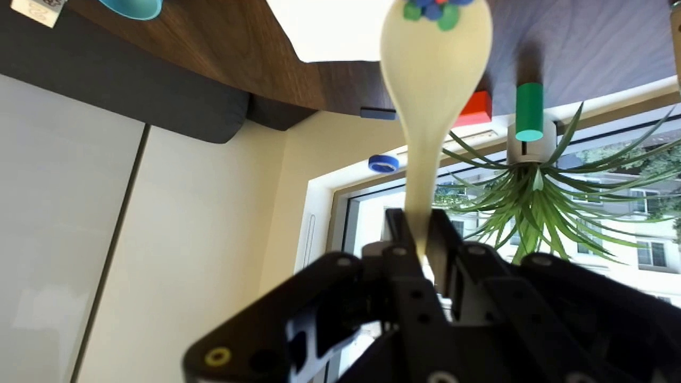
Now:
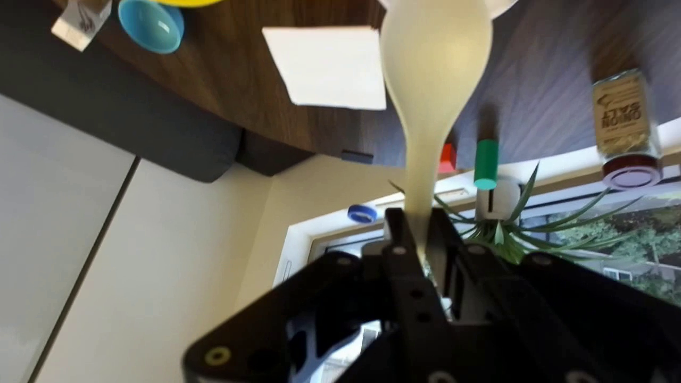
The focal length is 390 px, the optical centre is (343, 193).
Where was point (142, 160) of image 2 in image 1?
[153, 127]
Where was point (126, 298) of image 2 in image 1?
[158, 264]
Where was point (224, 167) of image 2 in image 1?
[235, 127]
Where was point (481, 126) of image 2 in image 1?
[522, 69]
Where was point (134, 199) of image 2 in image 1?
[151, 167]
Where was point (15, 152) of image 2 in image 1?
[25, 131]
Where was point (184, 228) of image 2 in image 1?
[205, 191]
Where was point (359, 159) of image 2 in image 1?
[380, 115]
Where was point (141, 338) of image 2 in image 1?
[178, 300]
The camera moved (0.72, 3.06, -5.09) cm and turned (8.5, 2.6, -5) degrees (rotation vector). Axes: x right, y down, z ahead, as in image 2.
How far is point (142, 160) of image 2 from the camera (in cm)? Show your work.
Match in image 1: (153, 127)
Lens distortion: small
Without the rotation = (153, 127) rotated by (-8.5, -2.6, 5) degrees = (138, 167)
Parallax in y = 167 - 160 = 7 px, too small to triangulate
Estimated depth: about 159.1 cm
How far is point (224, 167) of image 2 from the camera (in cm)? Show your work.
Match in image 1: (235, 127)
Lens distortion: small
Without the rotation = (235, 127) rotated by (-8.5, -2.6, 5) degrees = (221, 175)
Parallax in y = 175 - 167 = 8 px, too small to triangulate
Estimated depth: about 158.1 cm
